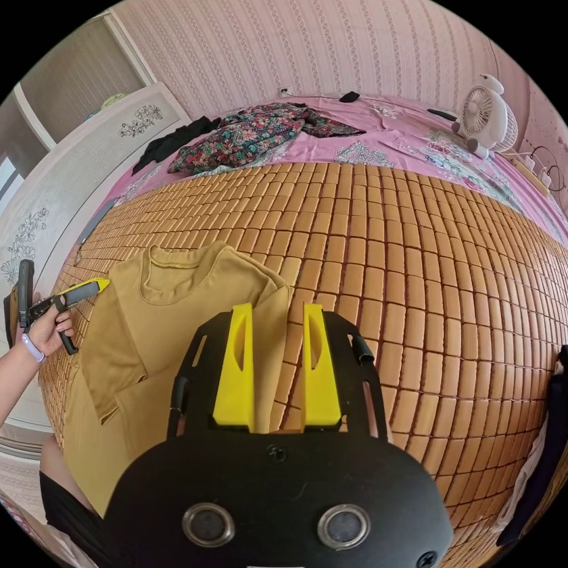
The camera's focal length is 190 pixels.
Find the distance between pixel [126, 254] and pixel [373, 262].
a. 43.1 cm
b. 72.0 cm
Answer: a. 43.1 cm
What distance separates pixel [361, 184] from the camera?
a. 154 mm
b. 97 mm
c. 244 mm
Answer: c. 244 mm
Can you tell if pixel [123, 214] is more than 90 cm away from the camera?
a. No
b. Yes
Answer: a. No
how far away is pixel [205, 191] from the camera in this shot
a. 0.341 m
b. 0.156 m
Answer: a. 0.341 m
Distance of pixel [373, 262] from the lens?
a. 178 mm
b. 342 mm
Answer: a. 178 mm
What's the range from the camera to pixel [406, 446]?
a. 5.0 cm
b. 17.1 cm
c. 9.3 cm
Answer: c. 9.3 cm
